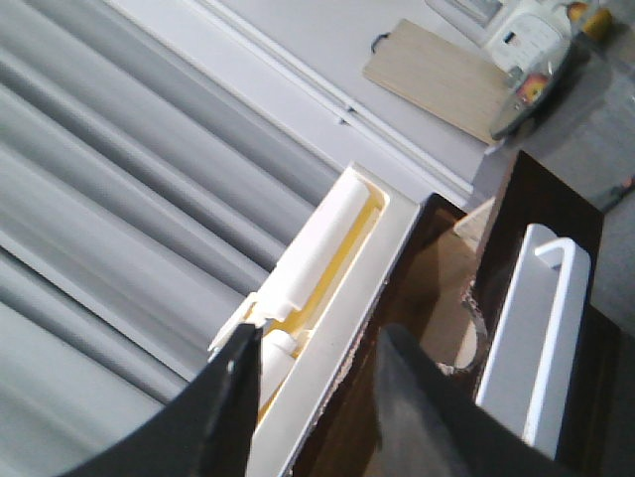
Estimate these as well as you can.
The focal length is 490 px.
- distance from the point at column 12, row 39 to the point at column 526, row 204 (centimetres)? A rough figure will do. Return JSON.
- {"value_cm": 107}
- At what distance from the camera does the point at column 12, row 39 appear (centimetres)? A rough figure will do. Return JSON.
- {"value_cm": 99}
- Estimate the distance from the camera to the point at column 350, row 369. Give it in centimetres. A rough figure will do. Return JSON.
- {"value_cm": 33}
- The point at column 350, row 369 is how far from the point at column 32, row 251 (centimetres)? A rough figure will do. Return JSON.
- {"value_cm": 68}
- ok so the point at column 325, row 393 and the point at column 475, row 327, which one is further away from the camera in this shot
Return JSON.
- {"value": "point at column 325, row 393"}
